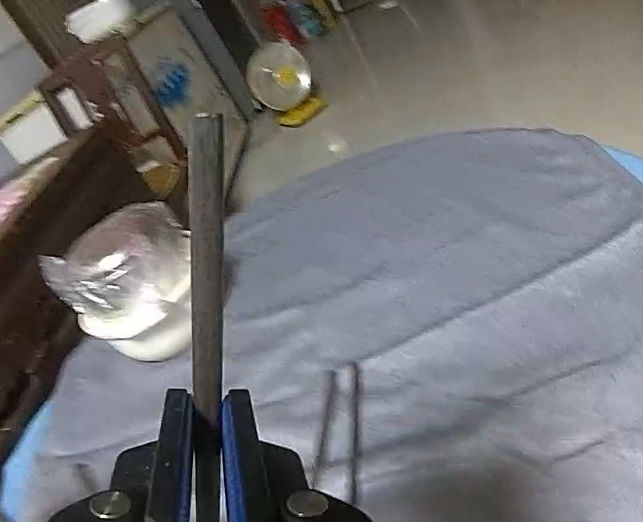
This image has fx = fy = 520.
- Is pixel column 412, row 431 or pixel column 96, row 260 the nearer one?
(A) pixel column 96, row 260
(B) pixel column 412, row 431
- (B)
- How much distance separates the camera from the grey cloth at column 529, row 347?
(A) 41.3 cm
(B) 59.5 cm
- (A)
- What distance separates pixel column 12, row 61 from the grey cloth at column 529, row 347?
(A) 1974.2 cm
(B) 987.5 cm
(C) 494.0 cm
(D) 247.1 cm
- (D)
- For the log: distance between pixel column 96, row 260 and pixel column 78, row 237?
(A) 31.6 cm
(B) 55.7 cm
(C) 17.9 cm
(D) 10.1 cm
- (A)
- Pixel column 12, row 61 is how far from the camera?
(A) 300.5 cm
(B) 198.4 cm
- (B)
